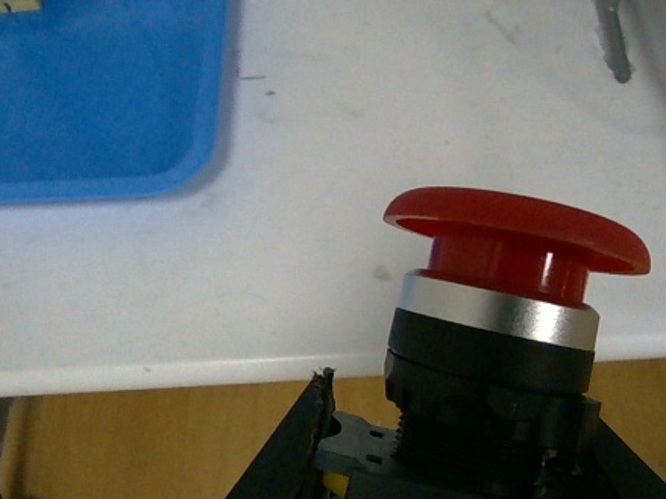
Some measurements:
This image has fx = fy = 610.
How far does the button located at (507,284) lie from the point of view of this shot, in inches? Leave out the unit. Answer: 3.0
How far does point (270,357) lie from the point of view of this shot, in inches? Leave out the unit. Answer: 13.3
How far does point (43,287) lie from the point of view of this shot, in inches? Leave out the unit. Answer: 14.4
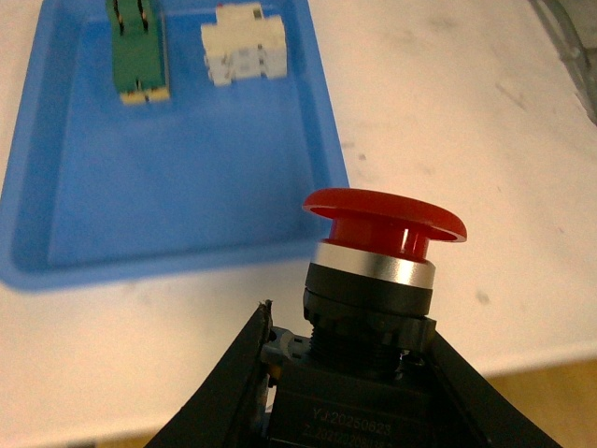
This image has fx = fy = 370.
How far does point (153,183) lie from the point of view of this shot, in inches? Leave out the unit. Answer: 12.8
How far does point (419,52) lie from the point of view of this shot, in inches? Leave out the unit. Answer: 16.1
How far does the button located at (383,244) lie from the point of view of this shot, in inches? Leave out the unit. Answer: 3.2
